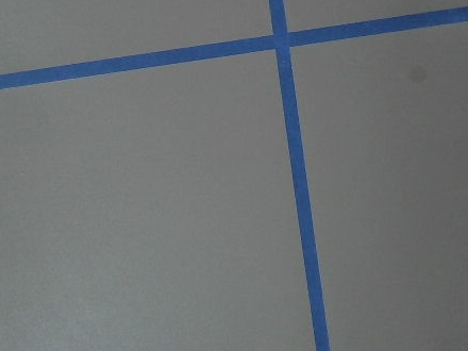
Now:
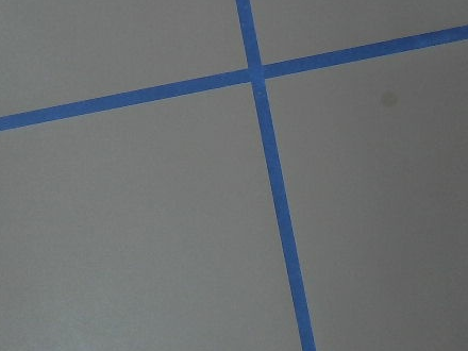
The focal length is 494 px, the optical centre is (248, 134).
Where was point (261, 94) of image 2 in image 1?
[285, 62]
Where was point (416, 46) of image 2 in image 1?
[449, 20]
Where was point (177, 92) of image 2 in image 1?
[197, 56]
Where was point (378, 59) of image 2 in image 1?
[409, 31]
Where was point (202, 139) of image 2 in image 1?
[221, 107]
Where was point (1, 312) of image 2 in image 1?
[3, 276]
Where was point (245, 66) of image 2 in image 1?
[270, 32]
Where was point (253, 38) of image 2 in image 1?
[280, 4]
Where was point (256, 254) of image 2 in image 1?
[271, 229]
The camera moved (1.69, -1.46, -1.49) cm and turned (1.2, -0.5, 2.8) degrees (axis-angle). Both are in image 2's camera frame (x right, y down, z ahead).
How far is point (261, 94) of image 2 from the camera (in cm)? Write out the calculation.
Same point in image 1: (285, 62)
Lens distortion: small
Corrected for the turn = (285, 62) rotated by (-1.2, 0.5, -2.8) degrees = (286, 71)
Shift in x = 286 - 261 = 25 px
Pixels from centre = 286 - 248 = 38 px
Depth = (focal length * move right - pixels from centre * move ahead) / shift = (494 * 1.69 - 38 * (-1.49)) / 25 = (834.86 - (-56.62)) / 25 = 891.48 / 25 = 35.7 cm
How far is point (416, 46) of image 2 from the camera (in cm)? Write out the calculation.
Same point in image 1: (449, 20)
Lens distortion: small
Corrected for the turn = (449, 20) rotated by (-1.2, 0.5, -2.8) degrees = (448, 21)
Shift in x = 448 - 416 = 32 px
Pixels from centre = 448 - 248 = 200 px
Depth = (focal length * move right - pixels from centre * move ahead) / shift = (494 * 1.69 - 200 * (-1.49)) / 32 = (834.86 - (-298)) / 32 = 1132.86 / 32 = 35.4 cm
